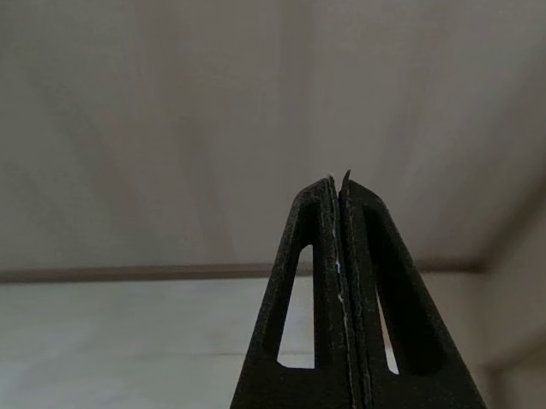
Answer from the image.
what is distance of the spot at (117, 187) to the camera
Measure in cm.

Somewhere near 75.8 centimetres.

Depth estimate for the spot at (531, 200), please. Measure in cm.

I'd say 75.5 centimetres.

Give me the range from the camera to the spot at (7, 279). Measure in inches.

The depth is 40.8 inches.

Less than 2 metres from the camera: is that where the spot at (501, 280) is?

Yes.

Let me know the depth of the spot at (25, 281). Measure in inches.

I'd say 41.2 inches.

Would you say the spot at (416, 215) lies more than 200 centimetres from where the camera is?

No.

